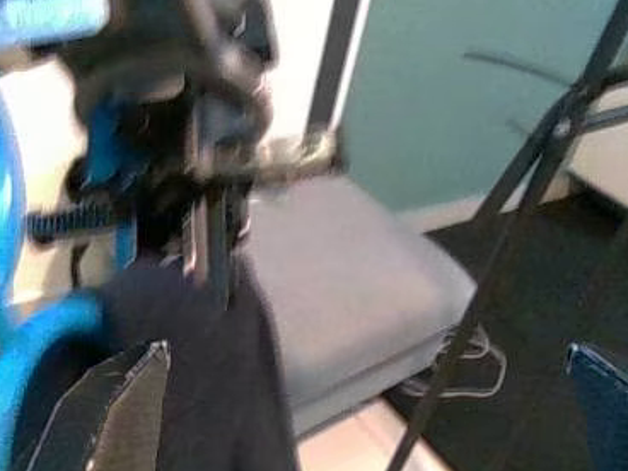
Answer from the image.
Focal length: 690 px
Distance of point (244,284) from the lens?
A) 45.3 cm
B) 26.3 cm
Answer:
B) 26.3 cm
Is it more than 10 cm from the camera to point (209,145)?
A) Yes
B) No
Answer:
A) Yes
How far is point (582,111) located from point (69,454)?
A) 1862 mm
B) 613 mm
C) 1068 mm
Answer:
B) 613 mm
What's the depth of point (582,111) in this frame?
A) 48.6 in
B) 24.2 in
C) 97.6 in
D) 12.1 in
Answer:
B) 24.2 in
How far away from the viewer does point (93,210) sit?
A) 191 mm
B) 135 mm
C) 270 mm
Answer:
C) 270 mm
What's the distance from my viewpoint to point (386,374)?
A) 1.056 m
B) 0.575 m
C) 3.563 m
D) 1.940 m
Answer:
A) 1.056 m
